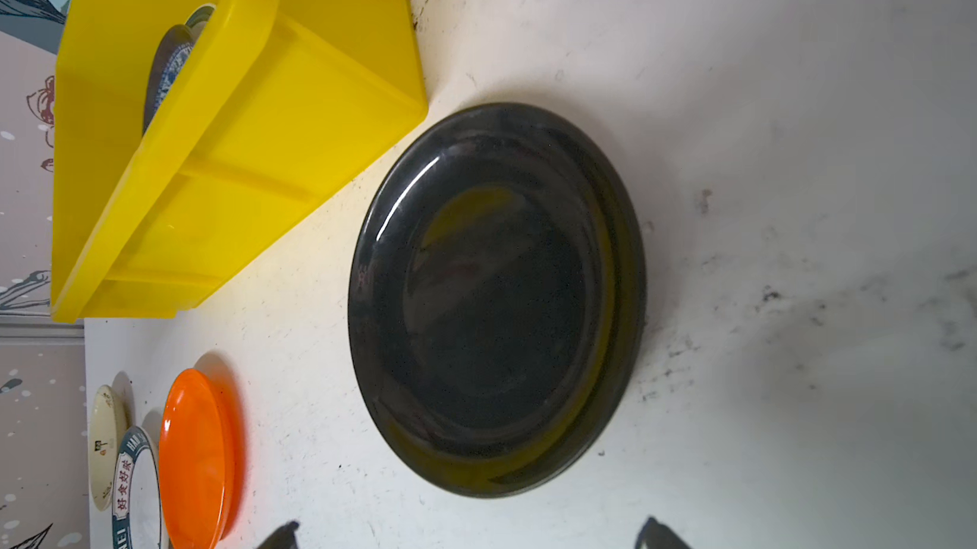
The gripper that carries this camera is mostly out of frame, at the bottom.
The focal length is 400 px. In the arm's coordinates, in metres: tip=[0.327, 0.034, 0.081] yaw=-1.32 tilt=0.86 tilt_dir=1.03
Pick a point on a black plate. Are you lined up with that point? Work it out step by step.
Black plate: at (496, 286)
Where the gripper would land, going straight down: (593, 481)
Offset right in the image: about -0.039 m
Offset up in the image: about 0.072 m
Image right, in the arm's axes = (cos(yaw), sin(yaw)) = (cos(-1.32), sin(-1.32)) = (0.248, -0.969)
Image up, in the arm's axes = (-sin(yaw), cos(yaw)) = (0.969, 0.248)
Move = offset right * image right + offset up * image up = -0.039 * (0.248, -0.969) + 0.072 * (0.969, 0.248) = (0.060, 0.056) m
Target = tip + move = (0.327, 0.034) + (0.060, 0.056) = (0.387, 0.090) m
Length of the move = sqrt(0.060^2 + 0.056^2) = 0.082 m
Lined up (within 0.02 m)? 0.082 >= 0.02, so no
